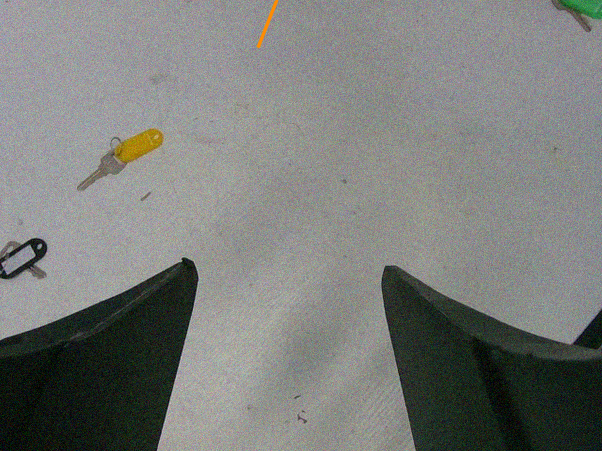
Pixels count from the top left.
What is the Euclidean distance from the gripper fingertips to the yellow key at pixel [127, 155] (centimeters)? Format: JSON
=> {"result_cm": 27.8}
